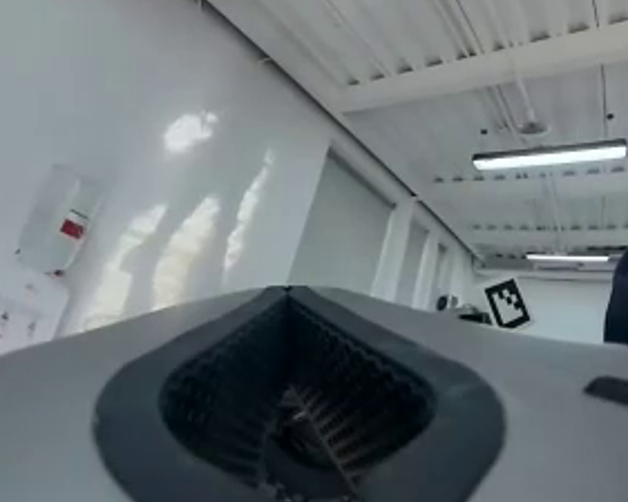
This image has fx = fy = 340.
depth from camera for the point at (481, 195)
399.1 cm
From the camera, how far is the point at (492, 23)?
158.5 cm
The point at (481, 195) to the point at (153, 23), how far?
397.5 cm
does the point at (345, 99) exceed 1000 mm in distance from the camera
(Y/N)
Y
